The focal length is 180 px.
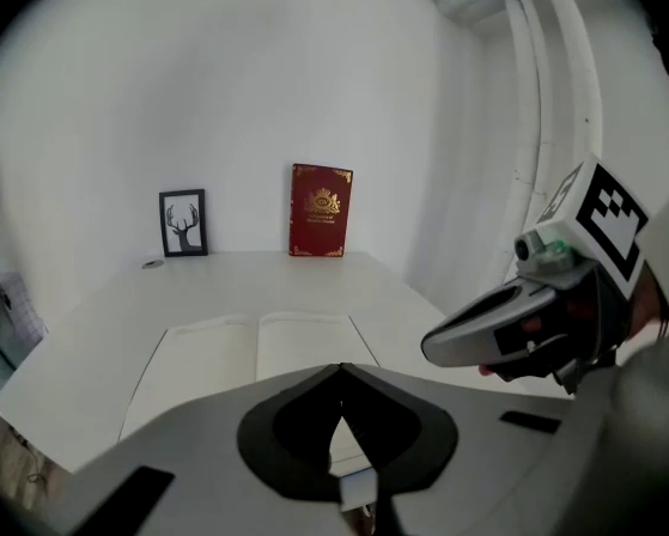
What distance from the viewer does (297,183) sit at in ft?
1.574

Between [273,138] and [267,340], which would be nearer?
[267,340]

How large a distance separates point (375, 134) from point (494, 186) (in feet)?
2.261

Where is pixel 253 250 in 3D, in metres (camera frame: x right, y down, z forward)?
(-0.266, -0.057, 0.561)

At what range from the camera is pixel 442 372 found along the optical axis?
0.200 meters

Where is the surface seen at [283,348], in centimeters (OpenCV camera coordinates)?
(-6.8, 10.7, 22.2)

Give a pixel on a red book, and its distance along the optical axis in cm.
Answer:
(322, 211), 52.5 cm

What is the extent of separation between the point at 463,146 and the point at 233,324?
0.983 metres

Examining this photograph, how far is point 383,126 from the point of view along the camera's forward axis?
50.0 cm

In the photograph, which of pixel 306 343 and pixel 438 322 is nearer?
pixel 306 343

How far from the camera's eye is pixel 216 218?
491 millimetres

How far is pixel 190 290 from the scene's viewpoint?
1.048 feet

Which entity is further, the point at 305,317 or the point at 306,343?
the point at 305,317

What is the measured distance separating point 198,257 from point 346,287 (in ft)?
1.494

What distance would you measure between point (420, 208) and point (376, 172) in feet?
0.769

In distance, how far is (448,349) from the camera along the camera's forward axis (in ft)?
0.359

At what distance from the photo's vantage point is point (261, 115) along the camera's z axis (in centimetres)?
41.0

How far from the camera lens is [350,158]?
1.715 ft
